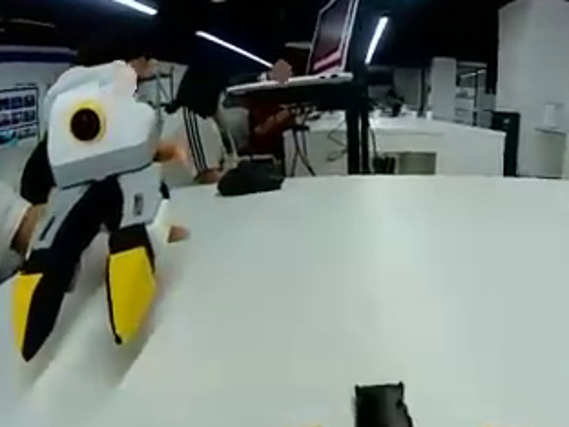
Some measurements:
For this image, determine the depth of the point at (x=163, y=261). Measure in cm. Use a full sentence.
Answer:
Relative to the camera, the point at (x=163, y=261) sits at a depth of 33.1 centimeters.
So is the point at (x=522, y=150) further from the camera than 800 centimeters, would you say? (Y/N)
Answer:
N
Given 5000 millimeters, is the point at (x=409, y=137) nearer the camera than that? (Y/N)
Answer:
Y
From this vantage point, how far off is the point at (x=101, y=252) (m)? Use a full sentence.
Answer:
Seen from the camera, the point at (x=101, y=252) lies at a depth of 0.384 meters.
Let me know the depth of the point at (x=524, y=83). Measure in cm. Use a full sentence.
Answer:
The distance between the lens and the point at (x=524, y=83) is 396.7 centimeters.
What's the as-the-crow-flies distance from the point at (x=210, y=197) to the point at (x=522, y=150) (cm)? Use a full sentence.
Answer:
Taking depth into account, the point at (x=210, y=197) and the point at (x=522, y=150) are 466.2 centimeters apart.
